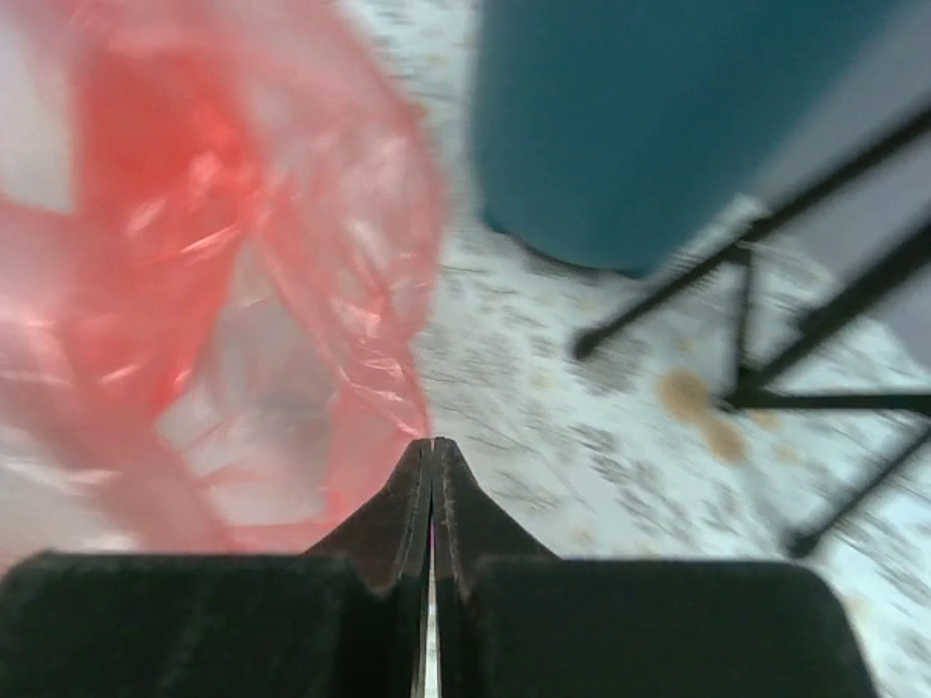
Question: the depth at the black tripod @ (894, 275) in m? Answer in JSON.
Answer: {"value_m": 0.272}

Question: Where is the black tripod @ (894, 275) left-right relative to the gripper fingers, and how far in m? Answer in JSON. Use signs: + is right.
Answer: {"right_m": 0.208}

